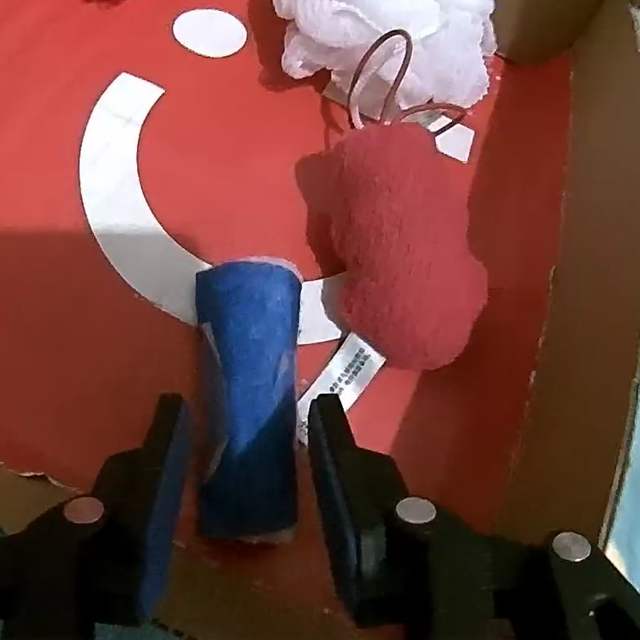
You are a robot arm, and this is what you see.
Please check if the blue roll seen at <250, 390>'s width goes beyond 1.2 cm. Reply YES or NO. YES
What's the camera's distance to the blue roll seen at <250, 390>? 130 mm
